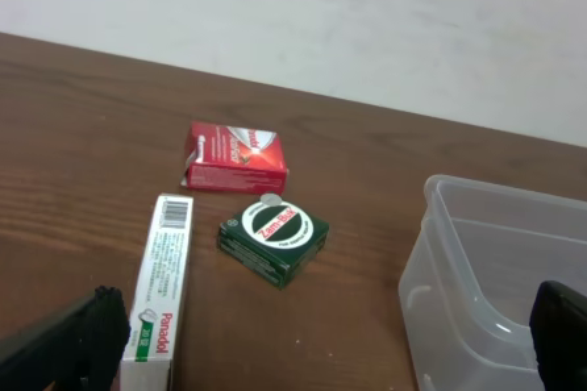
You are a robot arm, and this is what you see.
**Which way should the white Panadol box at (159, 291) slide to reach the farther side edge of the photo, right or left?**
Right.

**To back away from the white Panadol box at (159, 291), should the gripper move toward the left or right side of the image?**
Right.

